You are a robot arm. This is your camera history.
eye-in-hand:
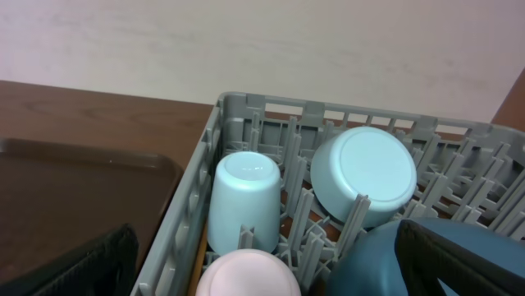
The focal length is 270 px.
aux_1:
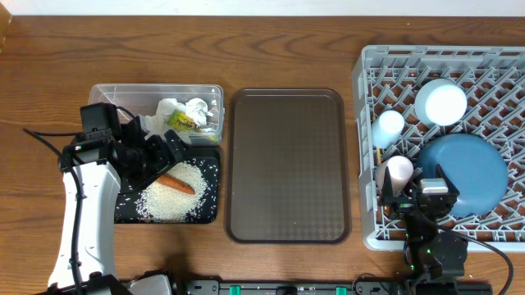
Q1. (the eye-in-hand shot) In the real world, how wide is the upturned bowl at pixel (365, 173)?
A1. 112 mm.

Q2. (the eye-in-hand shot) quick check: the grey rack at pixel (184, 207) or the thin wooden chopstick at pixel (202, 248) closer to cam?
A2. The grey rack.

